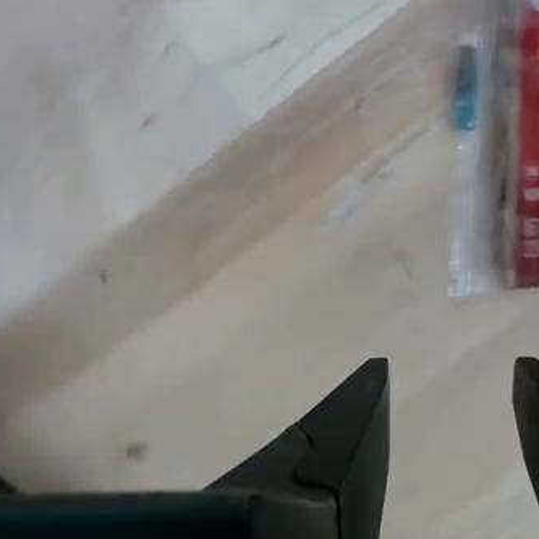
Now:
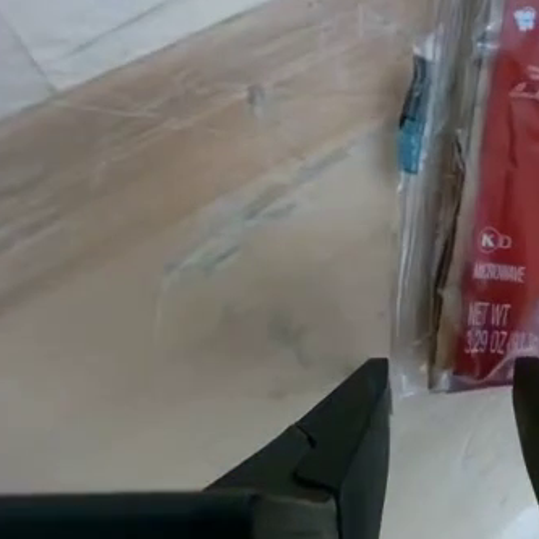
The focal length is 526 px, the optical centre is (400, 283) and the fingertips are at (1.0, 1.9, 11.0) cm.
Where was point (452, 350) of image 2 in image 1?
[513, 256]
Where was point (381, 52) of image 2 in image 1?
[441, 51]
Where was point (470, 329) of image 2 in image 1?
[526, 239]
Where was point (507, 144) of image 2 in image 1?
[536, 97]
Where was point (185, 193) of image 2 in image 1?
[325, 173]
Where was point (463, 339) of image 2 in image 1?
[522, 247]
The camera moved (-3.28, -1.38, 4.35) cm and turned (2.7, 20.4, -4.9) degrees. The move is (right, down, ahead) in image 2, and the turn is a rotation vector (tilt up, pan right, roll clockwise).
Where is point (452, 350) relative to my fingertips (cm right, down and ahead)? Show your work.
Same point in image 1: (513, 256)
Lens distortion: small
With the camera's turn undone = (513, 256) rotated by (-2.7, -20.4, 4.9) degrees = (324, 283)
Parallax in x = 324 - 452 = -128 px
Pixels from centre = 324 - 400 = -76 px
Depth = (focal length * move right - pixels from centre * move ahead) / parallax = (526 * (-3.28) - (-76) * 4.35) / (-128) = (-1725.28 - (-330.6)) / (-128) = -1394.68 / (-128) = 10.9 cm
Right of the camera = (x - centre x) * depth / focal length = (452 - 400) * 10.9 / 526 = 1.1 cm
Down from the camera = (y - centre y) * depth / focal length = (350 - 283) * 10.9 / 526 = 1.4 cm
From the fingertips = (right, down, depth) - fingertips = (1.1, 1.4, 10.9) - (1.0, 1.9, 11.0) = (0.1, -0.5, -0.1) cm
Between the fingers? yes
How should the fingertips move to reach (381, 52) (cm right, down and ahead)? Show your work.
Same point in image 1: (441, 51)
Lens distortion: small
With the camera's turn undone = (441, 51) rotated by (-2.7, -20.4, 4.9) degrees = (270, 70)
Parallax in x = 270 - 381 = -111 px
Pixels from centre = 270 - 400 = -130 px
Depth = (focal length * move right - pixels from centre * move ahead) / parallax = (526 * (-3.28) - (-130) * 4.35) / (-111) = (-1725.28 - (-565.5)) / (-111) = -1159.78 / (-111) = 10.4 cm
Right of the camera = (x - centre x) * depth / focal length = (381 - 400) * 10.4 / 526 = -0.4 cm
Down from the camera = (y - centre y) * depth / focal length = (52 - 283) * 10.4 / 526 = -4.6 cm
From the fingertips = (right, down, depth) - fingertips = (-0.4, -4.6, 10.4) - (1.0, 1.9, 11.0) = (-1.4, -6.5, -0.6) cm
Between the fingers? no
